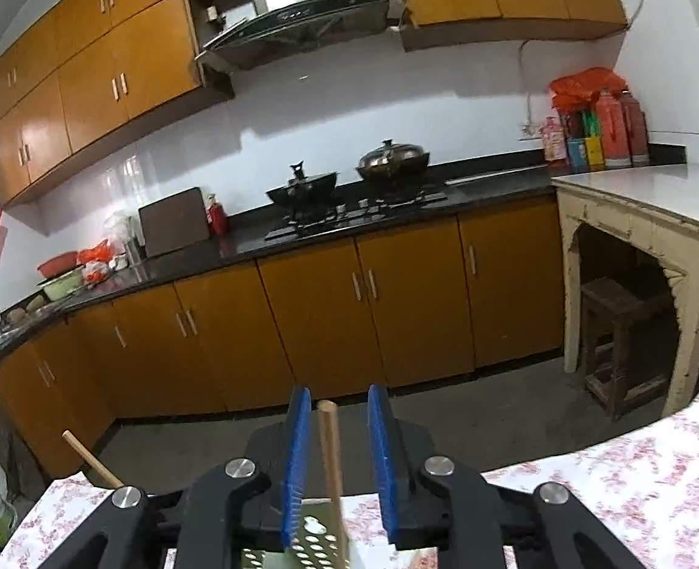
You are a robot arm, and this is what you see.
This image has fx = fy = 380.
The surface at column 235, row 373 appears at a camera distance of one hundred fifty-nine centimetres.
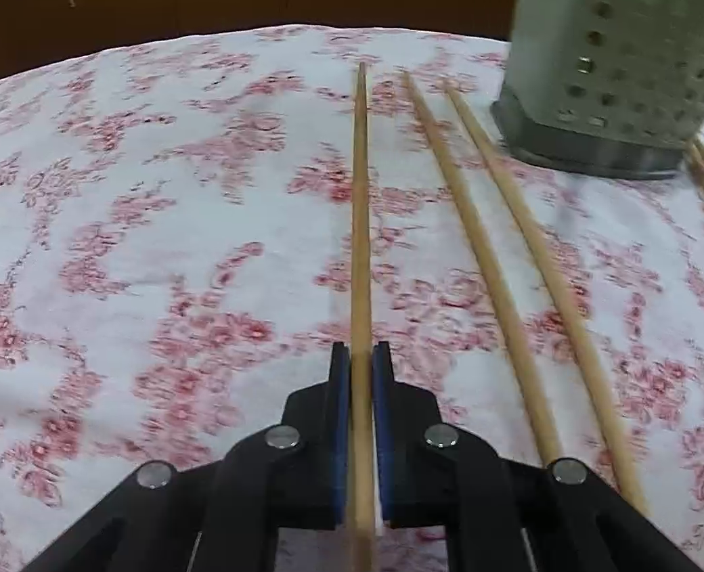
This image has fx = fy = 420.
The surface at column 669, row 132 appears at a camera distance of seventeen centimetres.
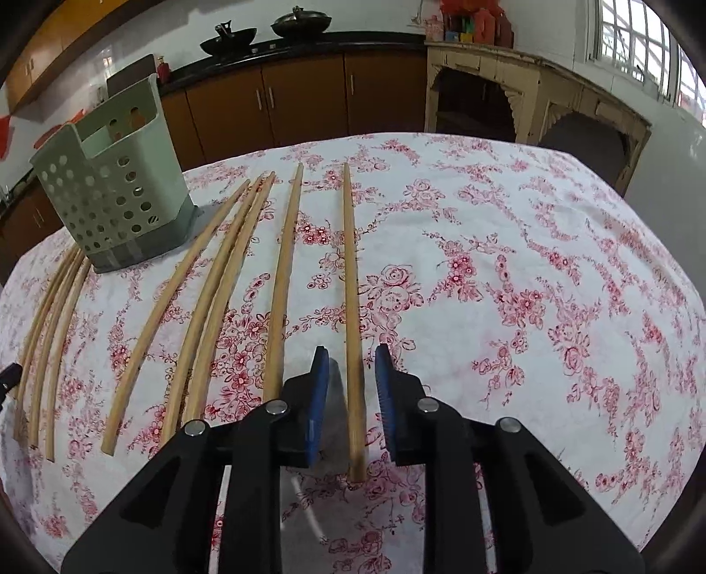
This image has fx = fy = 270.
The surface at column 142, row 308 appears at a camera distance of sixteen centimetres.
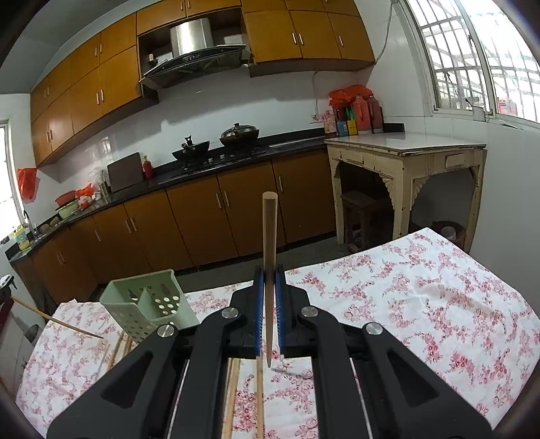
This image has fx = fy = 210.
The surface at column 99, row 135 appears at a camera distance of one hundred fifty-two centimetres.
